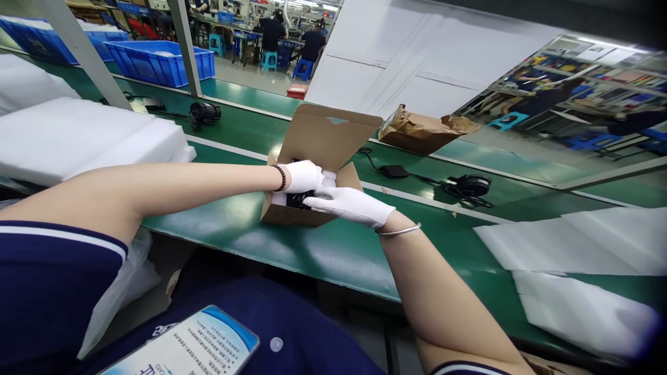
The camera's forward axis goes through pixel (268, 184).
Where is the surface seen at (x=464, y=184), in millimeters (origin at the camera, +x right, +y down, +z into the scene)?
(779, 2, 644)

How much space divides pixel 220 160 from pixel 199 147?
8.9cm

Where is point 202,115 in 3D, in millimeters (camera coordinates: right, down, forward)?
(-271, -372, 661)

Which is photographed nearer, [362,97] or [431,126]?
[431,126]

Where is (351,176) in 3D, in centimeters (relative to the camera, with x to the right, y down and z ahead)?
(17.9, -2.3, 35.4)

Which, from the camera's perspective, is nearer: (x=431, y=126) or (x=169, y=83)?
(x=431, y=126)

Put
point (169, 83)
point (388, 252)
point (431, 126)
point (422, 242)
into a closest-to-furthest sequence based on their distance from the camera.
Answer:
1. point (422, 242)
2. point (388, 252)
3. point (431, 126)
4. point (169, 83)

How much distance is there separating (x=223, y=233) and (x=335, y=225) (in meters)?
0.293

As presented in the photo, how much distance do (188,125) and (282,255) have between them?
0.777 metres

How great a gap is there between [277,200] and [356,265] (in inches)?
12.13

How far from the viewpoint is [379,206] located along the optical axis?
228 mm

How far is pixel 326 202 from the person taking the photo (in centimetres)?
26.1

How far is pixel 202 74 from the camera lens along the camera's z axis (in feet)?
3.317

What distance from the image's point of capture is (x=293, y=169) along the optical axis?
0.281 meters

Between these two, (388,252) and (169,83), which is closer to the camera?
(388,252)

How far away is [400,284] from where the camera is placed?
23.1 cm

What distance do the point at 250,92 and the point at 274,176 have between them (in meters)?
5.372

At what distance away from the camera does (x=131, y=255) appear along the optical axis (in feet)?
1.768

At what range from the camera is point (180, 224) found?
1.325ft

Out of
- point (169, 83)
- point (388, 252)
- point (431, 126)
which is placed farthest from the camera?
point (169, 83)

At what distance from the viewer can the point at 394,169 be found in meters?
0.659

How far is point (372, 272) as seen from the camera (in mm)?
387

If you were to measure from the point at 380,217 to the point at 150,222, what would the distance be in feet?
1.562
